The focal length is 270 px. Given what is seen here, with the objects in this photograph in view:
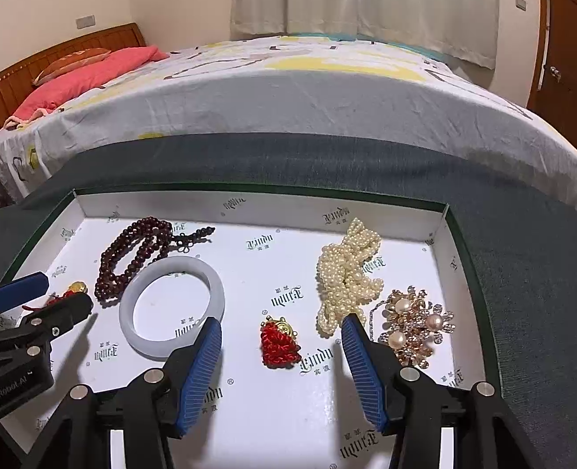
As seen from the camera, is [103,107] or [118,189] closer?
[118,189]

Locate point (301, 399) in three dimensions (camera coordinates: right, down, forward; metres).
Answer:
(0.007, 0.078, 0.112)

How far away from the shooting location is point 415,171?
0.910 ft

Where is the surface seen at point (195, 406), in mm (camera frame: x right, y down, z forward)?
(-30, 54, 70)

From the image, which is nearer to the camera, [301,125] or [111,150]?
[301,125]

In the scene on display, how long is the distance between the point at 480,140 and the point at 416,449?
1.299 ft

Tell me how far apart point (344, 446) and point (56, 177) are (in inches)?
22.17

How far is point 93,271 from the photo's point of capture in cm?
17.3

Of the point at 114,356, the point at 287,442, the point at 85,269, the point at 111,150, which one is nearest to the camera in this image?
the point at 287,442

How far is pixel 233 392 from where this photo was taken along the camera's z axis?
115mm

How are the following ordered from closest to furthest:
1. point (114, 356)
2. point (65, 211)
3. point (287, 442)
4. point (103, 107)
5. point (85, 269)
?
point (287, 442) < point (114, 356) < point (85, 269) < point (65, 211) < point (103, 107)

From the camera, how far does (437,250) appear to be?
0.17 meters

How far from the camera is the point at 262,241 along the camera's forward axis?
188 mm

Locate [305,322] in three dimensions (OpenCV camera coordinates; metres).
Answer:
(0.009, 0.048, 0.143)

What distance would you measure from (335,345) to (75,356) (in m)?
0.16

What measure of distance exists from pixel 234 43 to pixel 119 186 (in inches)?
57.41

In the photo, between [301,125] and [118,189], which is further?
[301,125]

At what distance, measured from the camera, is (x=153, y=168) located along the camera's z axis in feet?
1.01

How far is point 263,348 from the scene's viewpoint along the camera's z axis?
12.7 cm

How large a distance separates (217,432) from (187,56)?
4.319 feet

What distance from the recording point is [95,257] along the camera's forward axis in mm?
184

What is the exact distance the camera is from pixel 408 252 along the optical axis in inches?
6.91

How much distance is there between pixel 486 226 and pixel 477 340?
0.519 feet
